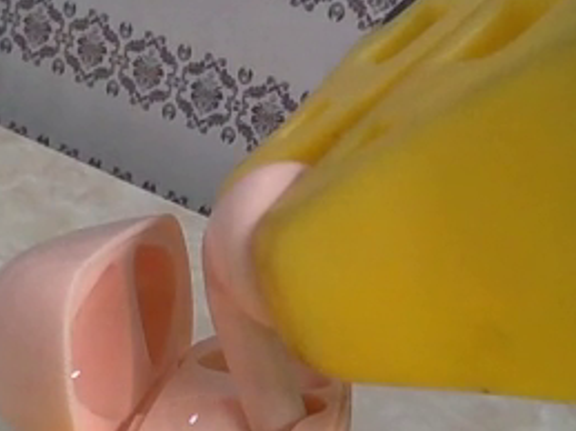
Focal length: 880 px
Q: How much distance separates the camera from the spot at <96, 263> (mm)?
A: 82 mm
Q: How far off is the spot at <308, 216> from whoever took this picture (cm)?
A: 7.3 cm
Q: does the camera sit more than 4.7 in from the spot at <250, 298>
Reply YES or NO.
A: NO
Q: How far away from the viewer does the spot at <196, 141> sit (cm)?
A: 78.0 cm
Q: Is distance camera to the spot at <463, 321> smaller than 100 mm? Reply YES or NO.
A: YES
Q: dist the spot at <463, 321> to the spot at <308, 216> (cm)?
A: 1.5 cm
